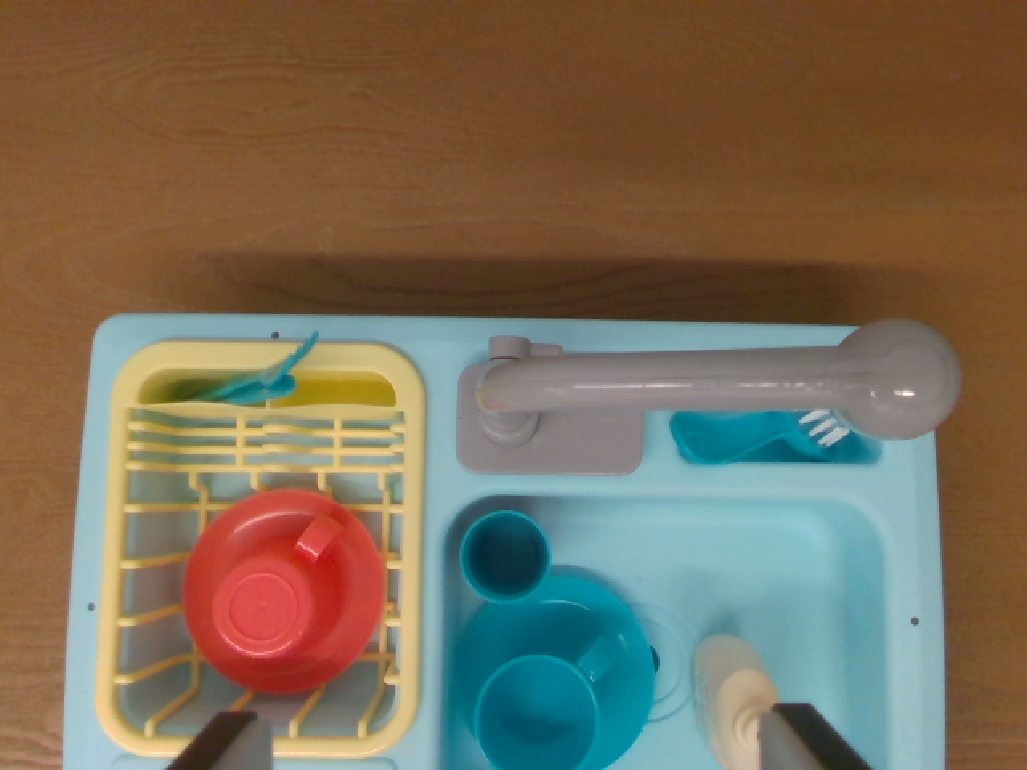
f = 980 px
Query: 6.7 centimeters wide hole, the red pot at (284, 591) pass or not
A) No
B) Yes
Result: A)
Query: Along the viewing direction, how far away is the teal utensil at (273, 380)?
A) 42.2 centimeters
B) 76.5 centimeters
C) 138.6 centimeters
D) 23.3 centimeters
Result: A)
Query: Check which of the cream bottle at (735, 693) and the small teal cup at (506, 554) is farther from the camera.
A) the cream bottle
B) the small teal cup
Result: B)
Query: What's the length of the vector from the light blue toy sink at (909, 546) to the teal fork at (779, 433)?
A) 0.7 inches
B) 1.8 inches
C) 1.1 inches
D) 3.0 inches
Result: D)
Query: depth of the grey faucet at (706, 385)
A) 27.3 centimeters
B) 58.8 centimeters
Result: A)
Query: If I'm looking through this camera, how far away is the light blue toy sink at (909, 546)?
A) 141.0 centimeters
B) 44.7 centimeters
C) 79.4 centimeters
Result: B)
